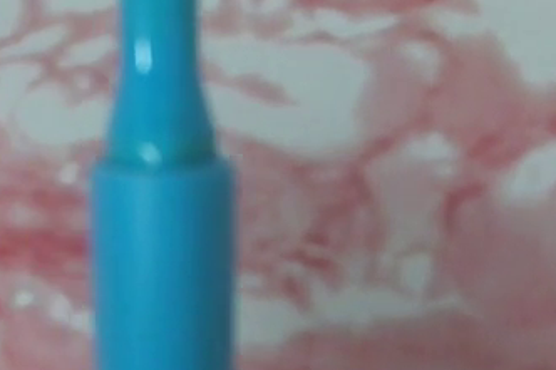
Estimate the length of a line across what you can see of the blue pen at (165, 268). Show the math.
Real size ~ 1.3 cm
Endpoints: (94, 268), (233, 268)
Apparent size = 233 - 94 = 139 px
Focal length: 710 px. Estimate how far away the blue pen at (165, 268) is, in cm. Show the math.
Depth = focal length * real size / apparent size = 710 * 1.3 / 139 = 6.6 cm
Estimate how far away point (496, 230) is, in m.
0.204
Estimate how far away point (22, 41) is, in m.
0.267
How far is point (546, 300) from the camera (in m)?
0.190
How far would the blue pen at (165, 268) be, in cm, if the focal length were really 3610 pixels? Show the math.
Depth = focal length * real size / apparent size = 3610 * 1.3 / 139 = 33.8 cm
